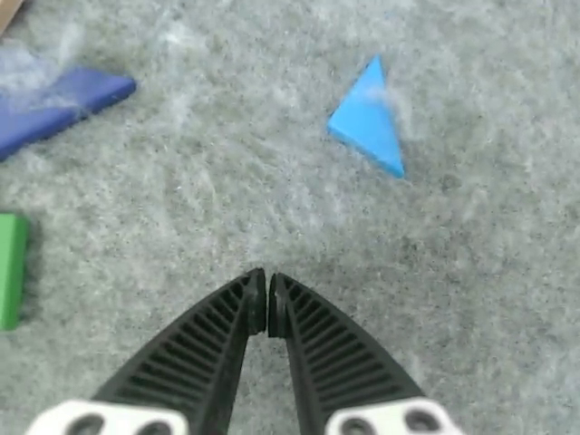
Now find how far the spot at (178, 195) is from the light blue triangle at (370, 122). Measure in metres. Round it. Answer: 0.08 metres
Range to the light blue triangle at (370, 122)? Measure in metres. Round it. Answer: 0.16 metres
Find out if the spot at (178, 195) is farther than 0.3 metres from the camera
(yes/no) Answer: no
Distance from camera to the spot at (352, 115): does it exceed 0.07 metres? (yes/no) Answer: yes
closest to cam between the spot at (455, 292) and the spot at (329, 422)? Answer: the spot at (329, 422)
the depth at the spot at (313, 418)? Measure in metres. Round it. Answer: 0.08 metres
